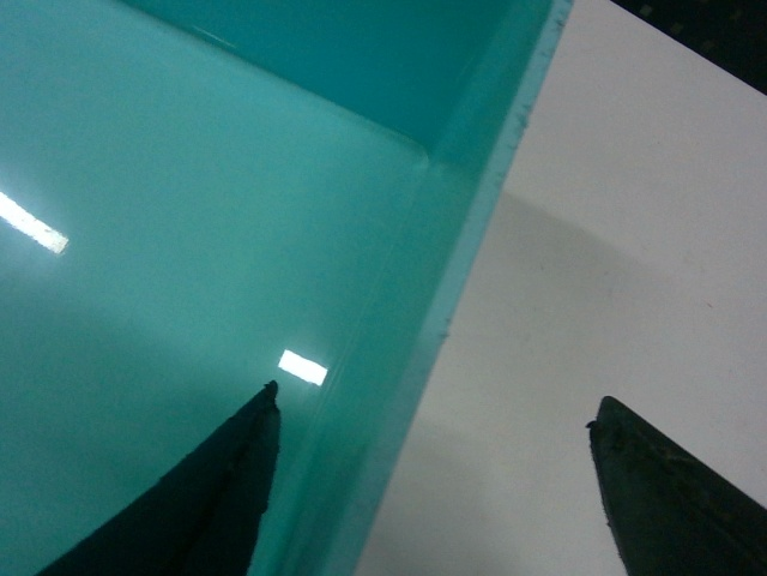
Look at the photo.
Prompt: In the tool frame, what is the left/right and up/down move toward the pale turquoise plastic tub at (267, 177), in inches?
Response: 2.2 in to the left, 0.8 in up.

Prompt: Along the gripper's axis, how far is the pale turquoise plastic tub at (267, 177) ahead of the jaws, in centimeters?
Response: About 9.5 cm.

